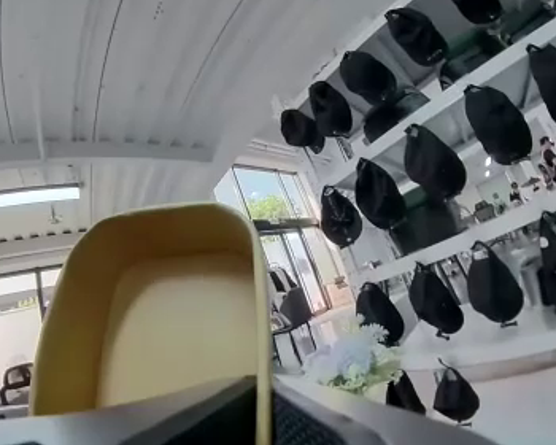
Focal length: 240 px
1. Point (310, 135) is further than point (216, 274) by how much? Answer in a sentence.
That's about 844 mm.
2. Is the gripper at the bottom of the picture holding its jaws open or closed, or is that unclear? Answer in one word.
Unclear
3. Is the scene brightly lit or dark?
The scene is brightly lit, with daylight coming in through large windows.
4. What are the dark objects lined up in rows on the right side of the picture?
They are black drawstring-style bags hanging in rows from white shelves.
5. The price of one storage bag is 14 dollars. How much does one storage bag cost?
One storage bag costs 14 dollars.
